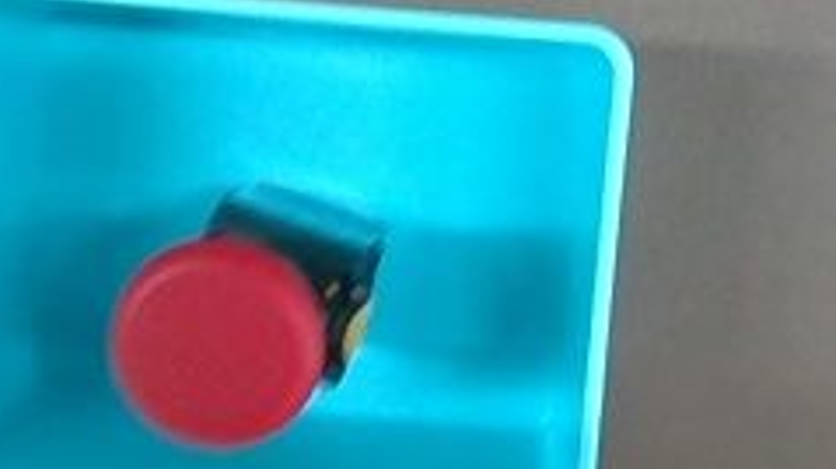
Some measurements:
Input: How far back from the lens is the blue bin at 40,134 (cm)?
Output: Approximately 31.7 centimetres
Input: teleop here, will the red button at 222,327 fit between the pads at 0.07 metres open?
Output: Yes
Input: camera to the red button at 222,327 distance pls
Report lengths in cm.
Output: Approximately 24.3 centimetres
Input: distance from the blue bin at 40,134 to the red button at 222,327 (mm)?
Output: Approximately 102 millimetres
